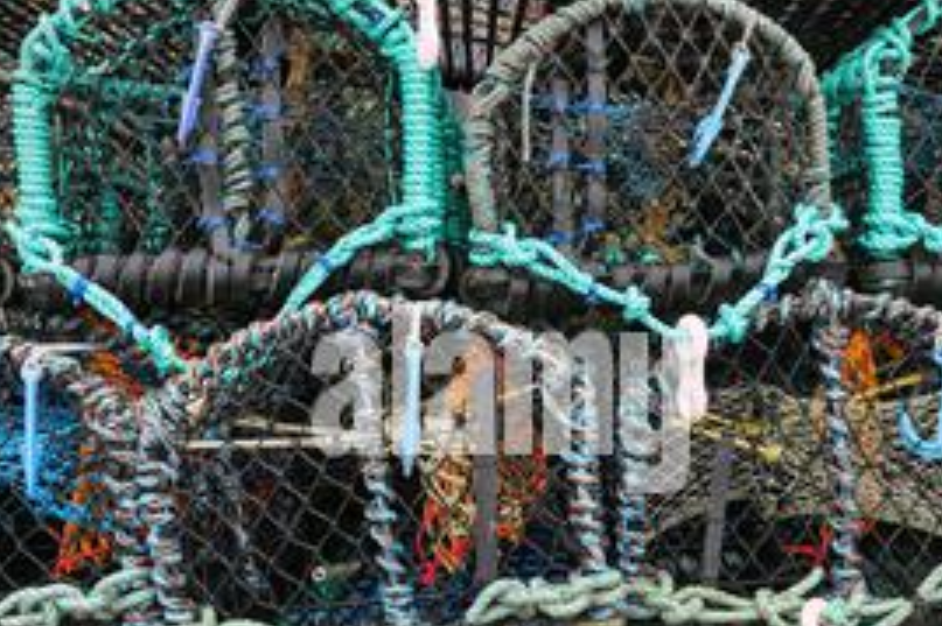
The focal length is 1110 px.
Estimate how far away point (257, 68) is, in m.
1.108
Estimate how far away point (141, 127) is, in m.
1.197
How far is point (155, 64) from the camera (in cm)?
118.5
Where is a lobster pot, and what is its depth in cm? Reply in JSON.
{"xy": [369, 470], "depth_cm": 98.5}
